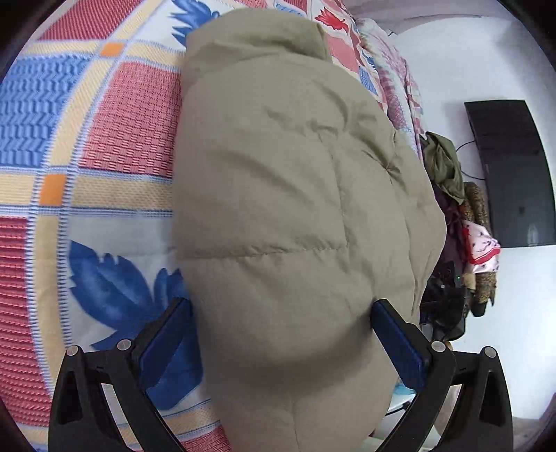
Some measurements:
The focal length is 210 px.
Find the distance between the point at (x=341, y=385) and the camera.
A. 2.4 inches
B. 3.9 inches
B
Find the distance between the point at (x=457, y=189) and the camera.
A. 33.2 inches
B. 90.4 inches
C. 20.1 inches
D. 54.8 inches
C
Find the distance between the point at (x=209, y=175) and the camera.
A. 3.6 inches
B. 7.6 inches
A
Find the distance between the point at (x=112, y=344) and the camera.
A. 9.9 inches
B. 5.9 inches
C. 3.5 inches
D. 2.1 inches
C
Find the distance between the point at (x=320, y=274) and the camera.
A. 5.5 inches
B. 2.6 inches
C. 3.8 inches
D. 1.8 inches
C
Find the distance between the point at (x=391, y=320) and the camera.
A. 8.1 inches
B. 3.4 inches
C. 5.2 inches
B
